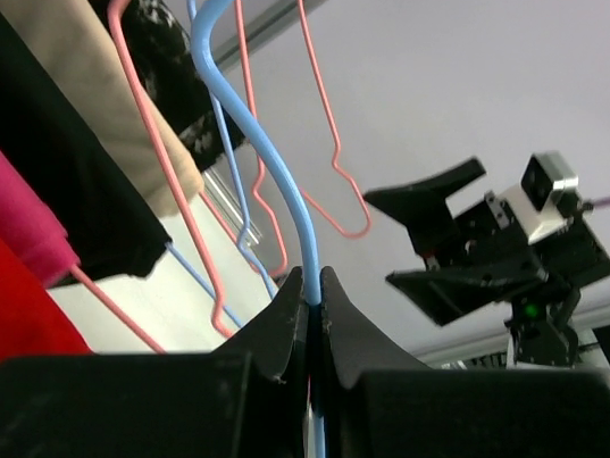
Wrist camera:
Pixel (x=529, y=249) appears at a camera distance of 37 centimeters.
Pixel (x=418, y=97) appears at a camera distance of 69 centimeters.
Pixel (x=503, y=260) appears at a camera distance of 38 centimeters.
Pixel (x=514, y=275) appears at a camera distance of 36 centimeters.
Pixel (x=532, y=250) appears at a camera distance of 37 centimeters.
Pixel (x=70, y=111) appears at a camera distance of 27 centimeters.
